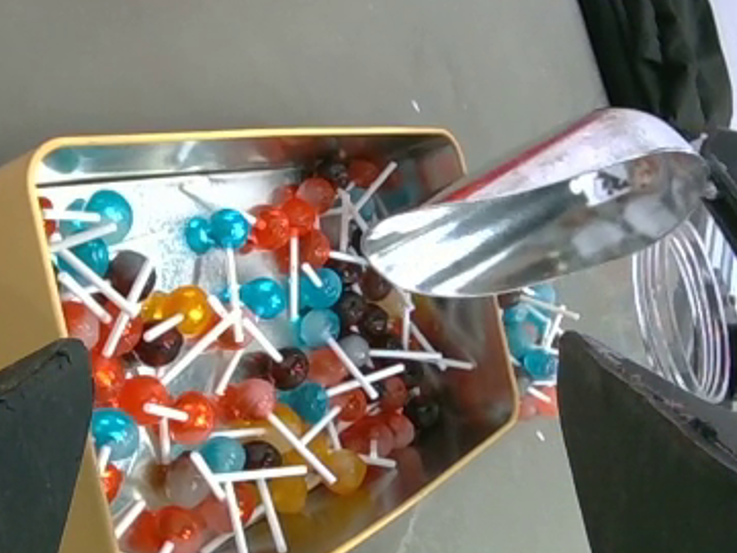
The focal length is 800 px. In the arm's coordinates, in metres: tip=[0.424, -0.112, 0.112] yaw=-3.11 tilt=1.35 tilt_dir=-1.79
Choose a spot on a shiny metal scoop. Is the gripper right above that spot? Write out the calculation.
Shiny metal scoop: pixel (602, 189)
Where the gripper would land: (52, 416)
Offset right in the picture: about 0.115 m
Offset up in the picture: about 0.071 m
Picture right, in the arm's axes = (cos(yaw), sin(yaw)) = (cos(-3.11), sin(-3.11)) = (-1.000, -0.032)
Picture up, in the arm's axes = (-sin(yaw), cos(yaw)) = (0.032, -1.000)
Move = offset right * picture right + offset up * picture up = 0.115 * (-1.000, -0.032) + 0.071 * (0.032, -1.000) = (-0.113, -0.075) m
Goal = tip + move = (0.424, -0.112) + (-0.113, -0.075) = (0.311, -0.187) m
Distance to move = sqrt((-0.113)^2 + (-0.075)^2) = 0.136 m
Lined up (within 0.02 m)? 0.136 >= 0.02, so no
